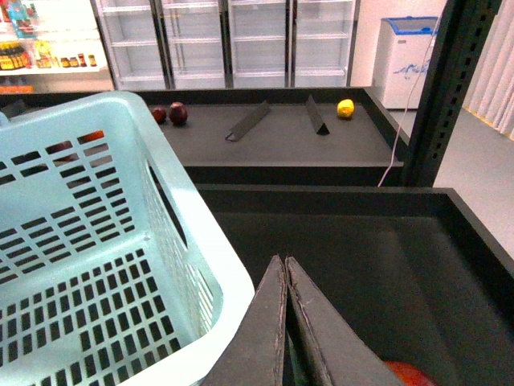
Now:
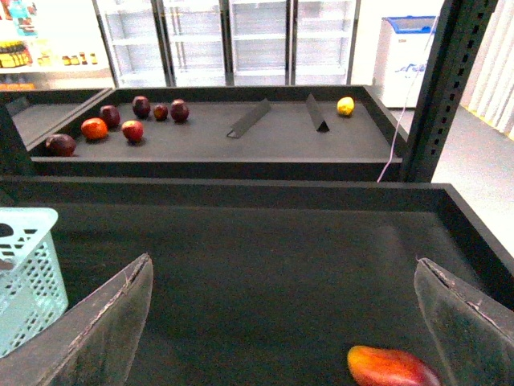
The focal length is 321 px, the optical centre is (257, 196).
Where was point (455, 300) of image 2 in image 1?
on the gripper
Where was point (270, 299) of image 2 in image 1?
hidden
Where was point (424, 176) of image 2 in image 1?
[426, 180]
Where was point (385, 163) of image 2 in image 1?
[386, 167]
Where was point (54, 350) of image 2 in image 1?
on the gripper
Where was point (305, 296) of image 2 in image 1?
hidden
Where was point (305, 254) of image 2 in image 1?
[306, 261]
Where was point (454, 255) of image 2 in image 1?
[457, 261]
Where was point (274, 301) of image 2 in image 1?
hidden
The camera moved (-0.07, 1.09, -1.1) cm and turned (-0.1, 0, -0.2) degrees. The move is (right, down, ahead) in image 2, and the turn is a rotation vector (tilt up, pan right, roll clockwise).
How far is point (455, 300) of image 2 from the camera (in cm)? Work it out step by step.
In image 1: it moves with the camera, so can't triangulate
Depth: about 8.1 cm
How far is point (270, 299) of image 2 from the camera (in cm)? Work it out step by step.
In image 1: hidden, so can't triangulate
Depth: about 57.6 cm
